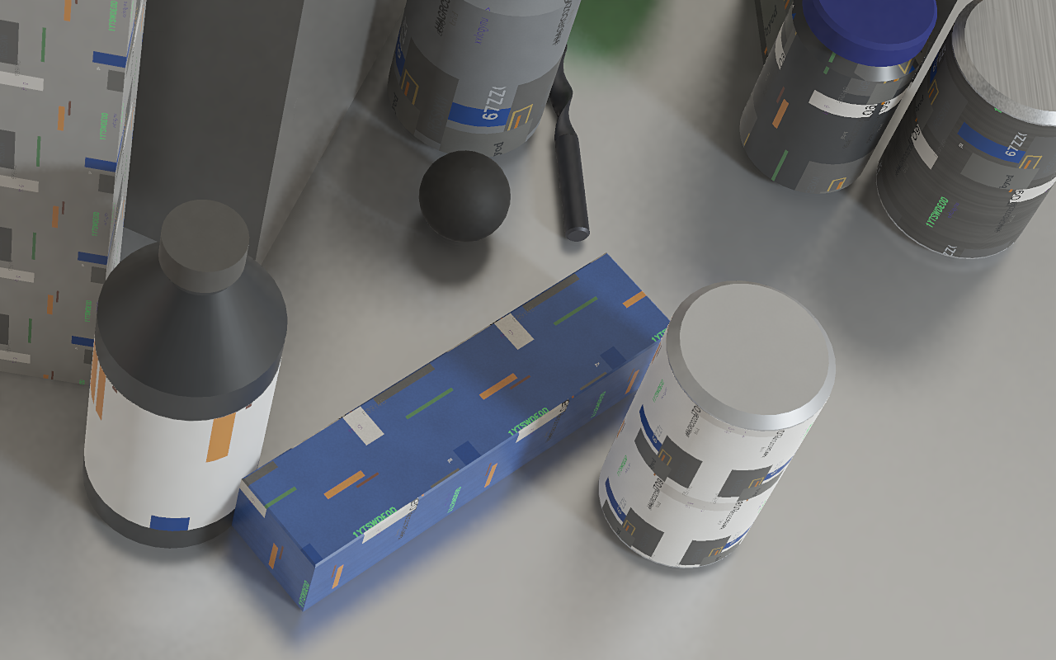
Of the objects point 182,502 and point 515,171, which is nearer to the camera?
point 182,502

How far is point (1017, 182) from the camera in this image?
1.028 m

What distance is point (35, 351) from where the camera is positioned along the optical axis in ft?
3.067

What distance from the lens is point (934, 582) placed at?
985mm

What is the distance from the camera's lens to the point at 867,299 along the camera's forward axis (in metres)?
1.058

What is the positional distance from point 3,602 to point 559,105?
0.346 metres

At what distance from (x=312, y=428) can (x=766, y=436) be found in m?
0.200

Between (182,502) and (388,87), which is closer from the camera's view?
(182,502)

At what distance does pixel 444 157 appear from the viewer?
1.011m

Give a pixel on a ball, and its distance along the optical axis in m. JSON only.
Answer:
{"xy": [464, 196], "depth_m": 0.999}

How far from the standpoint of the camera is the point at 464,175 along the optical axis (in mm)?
1000

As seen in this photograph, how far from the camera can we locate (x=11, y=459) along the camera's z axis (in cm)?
93.0

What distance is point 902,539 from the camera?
0.993 m

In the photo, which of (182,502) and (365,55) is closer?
(182,502)

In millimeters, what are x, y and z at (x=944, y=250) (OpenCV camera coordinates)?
(190, -36, 1073)

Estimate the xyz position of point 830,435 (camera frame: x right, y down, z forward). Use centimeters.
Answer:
(13.1, 4.5, 101.5)

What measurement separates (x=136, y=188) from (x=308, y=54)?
117mm

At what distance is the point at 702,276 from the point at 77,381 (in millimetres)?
280
